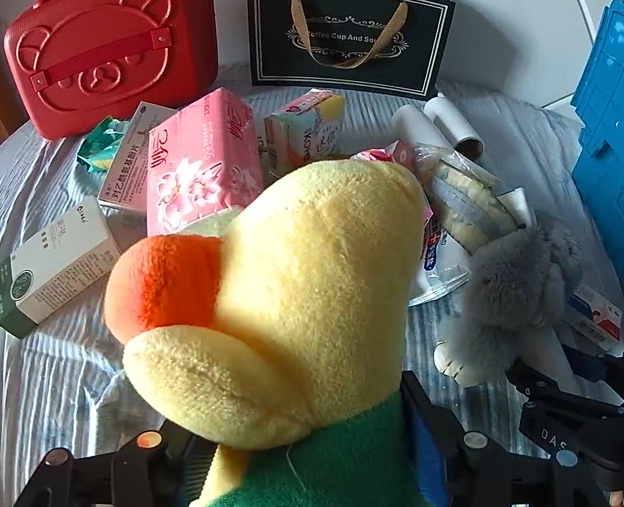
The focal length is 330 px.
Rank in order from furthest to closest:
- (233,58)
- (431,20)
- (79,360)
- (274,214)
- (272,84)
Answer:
1. (233,58)
2. (272,84)
3. (431,20)
4. (79,360)
5. (274,214)

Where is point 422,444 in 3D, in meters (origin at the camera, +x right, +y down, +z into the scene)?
(0.032, 0.053, 0.078)

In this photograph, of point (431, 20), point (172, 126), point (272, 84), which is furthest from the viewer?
point (272, 84)

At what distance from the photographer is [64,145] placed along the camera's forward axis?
0.385m

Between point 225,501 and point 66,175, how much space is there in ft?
1.469

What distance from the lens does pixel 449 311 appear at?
24.0 centimetres

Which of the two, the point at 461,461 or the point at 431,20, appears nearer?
the point at 461,461

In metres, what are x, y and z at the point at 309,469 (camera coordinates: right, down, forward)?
(-0.001, 0.057, 0.075)

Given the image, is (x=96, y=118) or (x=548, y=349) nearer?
(x=548, y=349)

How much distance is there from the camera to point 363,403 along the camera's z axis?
8.6cm

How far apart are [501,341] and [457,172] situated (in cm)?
12.4

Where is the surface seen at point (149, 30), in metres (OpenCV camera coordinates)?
(-0.193, -0.279, 0.300)

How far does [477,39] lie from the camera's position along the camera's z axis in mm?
467

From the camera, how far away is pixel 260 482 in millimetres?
73

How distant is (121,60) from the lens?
319mm

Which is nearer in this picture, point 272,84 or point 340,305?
point 340,305

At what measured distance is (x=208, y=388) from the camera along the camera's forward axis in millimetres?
69

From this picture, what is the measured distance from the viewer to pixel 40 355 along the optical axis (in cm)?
20.8

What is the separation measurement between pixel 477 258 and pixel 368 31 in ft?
1.202

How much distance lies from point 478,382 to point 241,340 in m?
0.184

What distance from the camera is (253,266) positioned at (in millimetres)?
88

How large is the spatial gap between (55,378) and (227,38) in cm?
57.1

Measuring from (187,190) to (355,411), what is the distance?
7.55 inches
